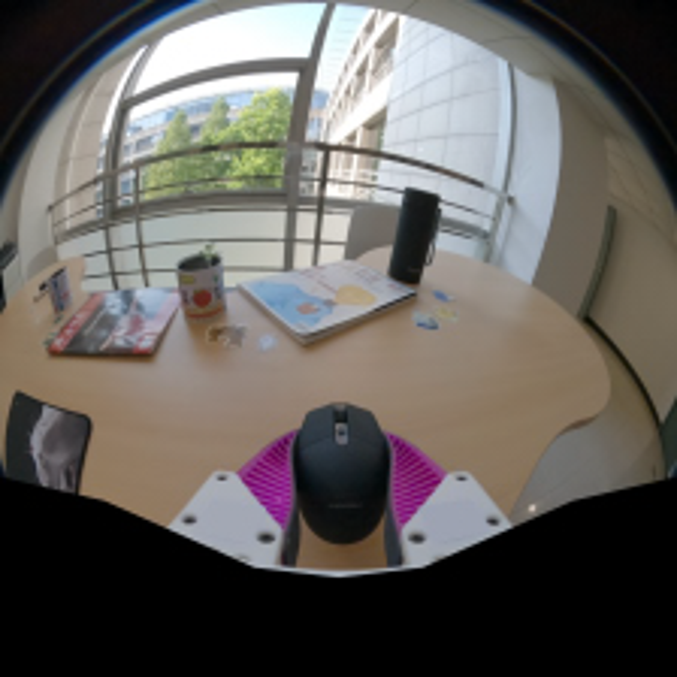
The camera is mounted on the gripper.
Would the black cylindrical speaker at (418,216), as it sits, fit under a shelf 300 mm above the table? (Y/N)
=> Y
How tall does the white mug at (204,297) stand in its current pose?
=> 82 mm
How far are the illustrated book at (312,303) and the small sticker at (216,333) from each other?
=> 158 mm
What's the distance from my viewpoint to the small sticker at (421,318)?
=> 447 mm
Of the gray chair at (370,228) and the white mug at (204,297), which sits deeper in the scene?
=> the gray chair
